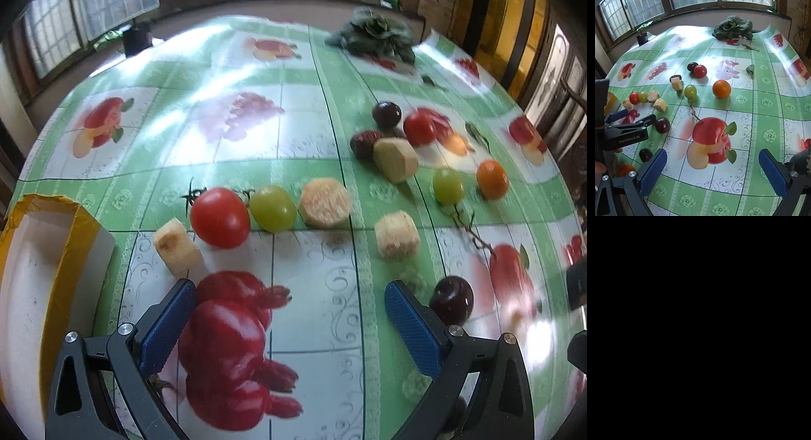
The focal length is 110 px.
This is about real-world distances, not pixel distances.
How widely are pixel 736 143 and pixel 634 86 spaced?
0.342 metres

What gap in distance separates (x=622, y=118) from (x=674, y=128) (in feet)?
0.571

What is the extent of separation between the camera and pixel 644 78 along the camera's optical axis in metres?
0.326

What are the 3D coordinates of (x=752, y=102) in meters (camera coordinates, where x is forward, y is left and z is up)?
(0.199, -0.094, 0.012)

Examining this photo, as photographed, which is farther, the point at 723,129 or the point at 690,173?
the point at 723,129

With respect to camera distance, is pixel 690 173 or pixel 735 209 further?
pixel 690 173

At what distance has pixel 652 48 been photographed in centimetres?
41.0

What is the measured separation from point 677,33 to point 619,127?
0.502 metres

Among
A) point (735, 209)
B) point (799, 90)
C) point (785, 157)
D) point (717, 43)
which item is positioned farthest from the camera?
point (717, 43)

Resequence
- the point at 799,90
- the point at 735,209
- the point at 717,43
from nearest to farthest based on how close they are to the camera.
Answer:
1. the point at 735,209
2. the point at 799,90
3. the point at 717,43

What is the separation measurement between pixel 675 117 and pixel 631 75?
0.313 meters

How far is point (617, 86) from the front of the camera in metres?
0.350

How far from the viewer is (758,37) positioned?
0.382 m

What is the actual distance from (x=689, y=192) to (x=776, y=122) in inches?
7.25

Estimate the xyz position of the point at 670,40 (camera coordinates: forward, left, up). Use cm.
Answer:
(43.2, 15.0, 31.4)

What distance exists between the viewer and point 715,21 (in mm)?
974

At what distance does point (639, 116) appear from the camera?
0.772 feet

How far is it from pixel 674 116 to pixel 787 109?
0.734 feet

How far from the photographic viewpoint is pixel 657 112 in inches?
8.99

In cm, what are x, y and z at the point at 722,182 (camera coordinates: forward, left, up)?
(13.0, -2.6, -10.5)

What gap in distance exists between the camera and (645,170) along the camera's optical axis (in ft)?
0.225

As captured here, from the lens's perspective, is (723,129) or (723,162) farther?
(723,129)

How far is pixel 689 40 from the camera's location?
429mm
